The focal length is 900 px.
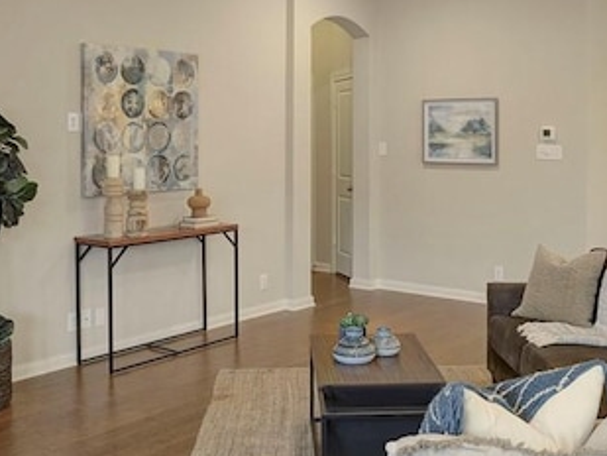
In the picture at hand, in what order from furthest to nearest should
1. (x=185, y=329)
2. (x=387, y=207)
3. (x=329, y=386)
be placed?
(x=387, y=207)
(x=185, y=329)
(x=329, y=386)

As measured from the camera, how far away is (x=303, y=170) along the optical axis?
24.0 ft

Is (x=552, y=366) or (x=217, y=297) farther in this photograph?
(x=217, y=297)

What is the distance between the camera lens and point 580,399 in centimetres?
206

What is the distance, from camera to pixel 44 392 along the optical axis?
4.89 metres

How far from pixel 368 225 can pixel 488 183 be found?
1206 mm

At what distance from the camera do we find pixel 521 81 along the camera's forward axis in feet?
24.4

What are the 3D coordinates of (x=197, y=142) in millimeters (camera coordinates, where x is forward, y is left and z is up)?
(6365, 748, 601)

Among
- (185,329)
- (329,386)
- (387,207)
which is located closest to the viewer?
(329,386)

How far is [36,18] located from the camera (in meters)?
5.26

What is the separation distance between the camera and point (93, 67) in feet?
18.2

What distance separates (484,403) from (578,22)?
19.1 ft

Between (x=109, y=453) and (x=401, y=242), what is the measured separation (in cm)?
471

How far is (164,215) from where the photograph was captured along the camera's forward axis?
244 inches

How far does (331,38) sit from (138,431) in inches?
241

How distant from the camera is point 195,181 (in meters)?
6.36

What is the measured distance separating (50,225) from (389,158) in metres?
3.71

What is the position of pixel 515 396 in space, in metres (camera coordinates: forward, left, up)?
(2.32, -0.55, -0.44)

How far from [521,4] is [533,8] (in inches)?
4.3

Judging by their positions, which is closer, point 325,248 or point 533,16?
point 533,16

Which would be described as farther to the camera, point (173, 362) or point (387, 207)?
point (387, 207)

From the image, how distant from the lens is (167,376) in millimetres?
5235

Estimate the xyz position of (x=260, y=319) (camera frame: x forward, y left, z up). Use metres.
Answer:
(6.95, 0.33, -0.71)
